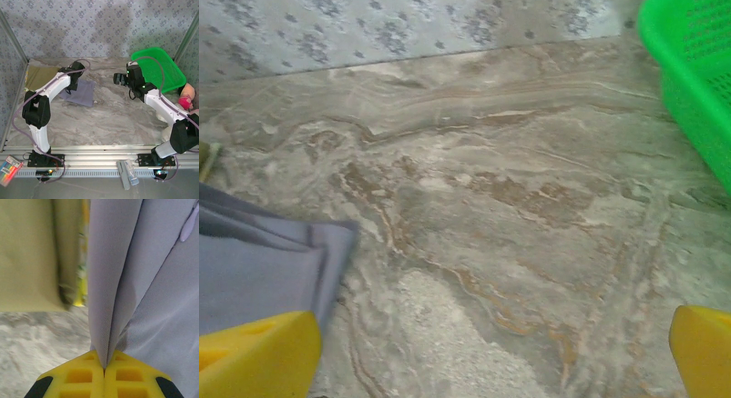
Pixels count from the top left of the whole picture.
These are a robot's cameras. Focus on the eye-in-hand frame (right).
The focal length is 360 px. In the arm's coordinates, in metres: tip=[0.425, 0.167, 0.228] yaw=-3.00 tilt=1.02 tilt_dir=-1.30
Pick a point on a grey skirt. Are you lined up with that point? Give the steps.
Grey skirt: at (263, 264)
Going straight down, the gripper lands at: (553, 381)
Gap right in the picture ~ -0.262 m
Gap up in the picture ~ 0.104 m
Picture right, in the arm's axes = (cos(yaw), sin(yaw)) = (cos(-3.00), sin(-3.00)) = (-0.990, -0.141)
Picture up, in the arm's axes = (-sin(yaw), cos(yaw)) = (0.141, -0.990)
Move = gap right * picture right + gap up * picture up = -0.262 * (-0.990, -0.141) + 0.104 * (0.141, -0.990) = (0.274, -0.066) m
Goal = tip + move = (0.425, 0.167) + (0.274, -0.066) = (0.699, 0.101) m
Distance to move = sqrt(0.274**2 + (-0.066)**2) = 0.282 m
Lined up (within 0.02 m)? 0.282 >= 0.02, so no
